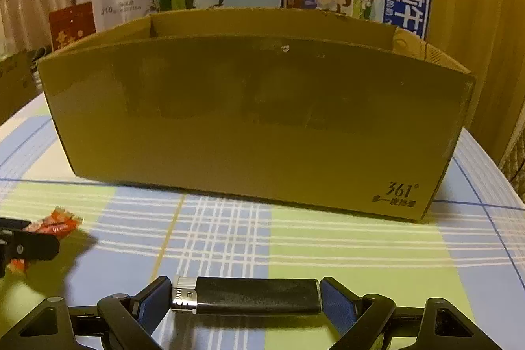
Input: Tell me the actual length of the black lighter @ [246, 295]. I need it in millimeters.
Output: It comes to about 70 mm.
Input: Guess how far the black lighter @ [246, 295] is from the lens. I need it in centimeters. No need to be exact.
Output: Its depth is about 13 cm.
